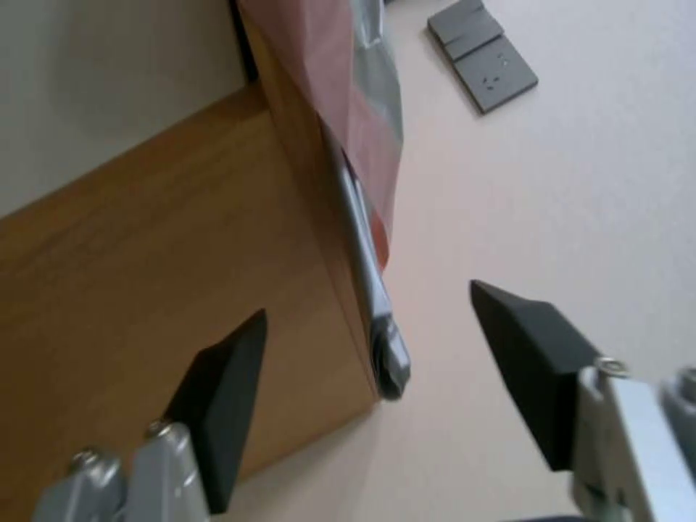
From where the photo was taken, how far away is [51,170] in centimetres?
11.0

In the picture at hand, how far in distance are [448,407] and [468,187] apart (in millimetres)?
212

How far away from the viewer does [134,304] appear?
0.141 metres

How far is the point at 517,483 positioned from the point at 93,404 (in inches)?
13.60

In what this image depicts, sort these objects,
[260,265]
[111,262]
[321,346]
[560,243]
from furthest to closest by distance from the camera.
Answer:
1. [560,243]
2. [321,346]
3. [260,265]
4. [111,262]

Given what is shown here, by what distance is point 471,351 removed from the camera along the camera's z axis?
384 millimetres

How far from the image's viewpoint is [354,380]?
292mm

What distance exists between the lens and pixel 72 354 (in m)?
0.147

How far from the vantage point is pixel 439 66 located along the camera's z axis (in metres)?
0.532

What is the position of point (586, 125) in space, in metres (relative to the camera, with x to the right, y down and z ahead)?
(0.308, -0.137, 0.453)

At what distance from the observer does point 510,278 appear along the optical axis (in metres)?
0.404

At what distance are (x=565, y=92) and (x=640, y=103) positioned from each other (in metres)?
0.087

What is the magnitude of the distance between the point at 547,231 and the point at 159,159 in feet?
1.393

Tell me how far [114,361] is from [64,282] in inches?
1.91

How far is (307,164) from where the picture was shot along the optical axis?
0.126 m

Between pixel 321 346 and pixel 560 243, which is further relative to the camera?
pixel 560 243

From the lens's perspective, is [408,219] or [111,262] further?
[408,219]

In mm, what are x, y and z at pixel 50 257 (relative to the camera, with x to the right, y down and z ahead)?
(-97, -2, 114)

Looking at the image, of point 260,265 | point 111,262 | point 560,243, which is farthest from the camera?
point 560,243

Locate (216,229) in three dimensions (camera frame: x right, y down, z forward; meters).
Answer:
(-0.049, -0.010, 0.131)

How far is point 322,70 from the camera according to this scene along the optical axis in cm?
10.1

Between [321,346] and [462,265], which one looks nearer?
[321,346]

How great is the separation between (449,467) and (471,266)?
0.170 metres
